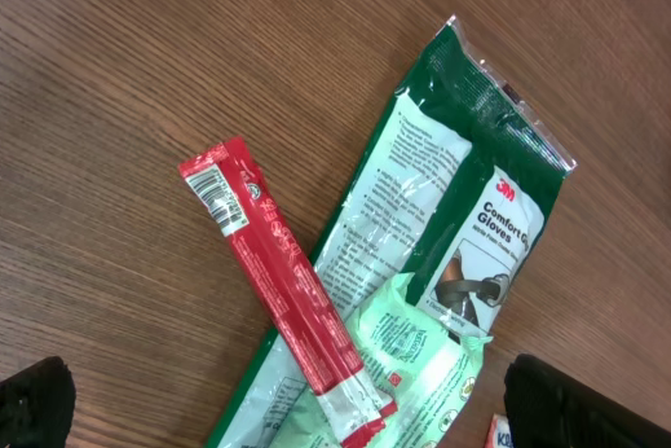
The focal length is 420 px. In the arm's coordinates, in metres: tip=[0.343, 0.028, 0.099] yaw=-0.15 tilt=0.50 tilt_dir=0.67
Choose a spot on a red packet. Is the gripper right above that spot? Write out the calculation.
Red packet: pixel (281, 298)
Going straight down, the gripper lands at: (206, 279)
Error right in the picture: about 0.029 m
Error up in the picture: about -0.005 m
Picture right, in the arm's axes = (cos(yaw), sin(yaw)) = (cos(-0.15), sin(-0.15)) = (0.989, -0.149)
Picture up, in the arm's axes = (-sin(yaw), cos(yaw)) = (0.149, 0.989)
Move = error right * picture right + error up * picture up = 0.029 * (0.989, -0.149) + (-0.005) * (0.149, 0.989) = (0.028, -0.009) m
Goal = tip + move = (0.343, 0.028) + (0.028, -0.009) = (0.371, 0.019) m
Distance to move = sqrt(0.028^2 + (-0.009)^2) = 0.029 m
Lined up (within 0.02 m)? 0.029 >= 0.02, so no
